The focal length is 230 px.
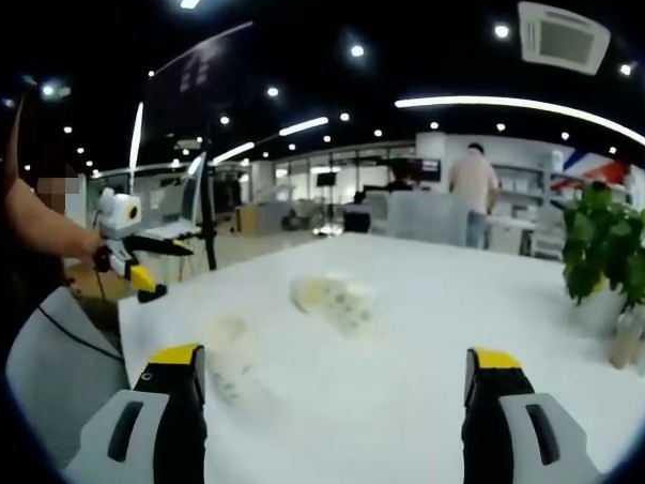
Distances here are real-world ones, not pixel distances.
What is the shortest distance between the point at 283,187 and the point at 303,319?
221.35 inches

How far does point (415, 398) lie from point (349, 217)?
4.606 m

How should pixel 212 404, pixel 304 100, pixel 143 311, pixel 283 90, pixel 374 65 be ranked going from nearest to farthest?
pixel 212 404, pixel 143 311, pixel 374 65, pixel 283 90, pixel 304 100

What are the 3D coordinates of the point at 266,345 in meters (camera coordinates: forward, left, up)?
(0.340, 0.093, -0.170)

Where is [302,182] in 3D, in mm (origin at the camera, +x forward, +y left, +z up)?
(5903, 547, 1585)

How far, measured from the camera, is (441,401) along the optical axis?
0.649 ft

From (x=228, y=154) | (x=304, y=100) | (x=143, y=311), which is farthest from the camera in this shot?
(x=228, y=154)

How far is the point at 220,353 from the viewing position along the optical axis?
0.617 ft

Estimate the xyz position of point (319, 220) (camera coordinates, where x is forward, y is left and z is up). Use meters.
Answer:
(6.066, 0.086, 0.588)

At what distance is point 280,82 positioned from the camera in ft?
9.640

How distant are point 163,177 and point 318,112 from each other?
4.488 meters

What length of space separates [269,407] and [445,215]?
1075 millimetres

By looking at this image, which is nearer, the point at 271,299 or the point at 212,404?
the point at 212,404

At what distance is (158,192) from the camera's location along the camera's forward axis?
4953mm

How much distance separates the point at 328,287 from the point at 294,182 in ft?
18.961

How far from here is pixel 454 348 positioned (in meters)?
0.293

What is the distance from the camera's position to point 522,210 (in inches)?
128.02

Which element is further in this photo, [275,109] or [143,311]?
[275,109]

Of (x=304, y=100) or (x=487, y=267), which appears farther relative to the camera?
(x=304, y=100)

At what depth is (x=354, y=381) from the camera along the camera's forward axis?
0.841ft

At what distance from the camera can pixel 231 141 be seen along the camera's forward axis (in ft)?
17.758

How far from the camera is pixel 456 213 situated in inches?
37.57

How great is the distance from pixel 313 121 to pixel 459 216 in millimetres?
4076
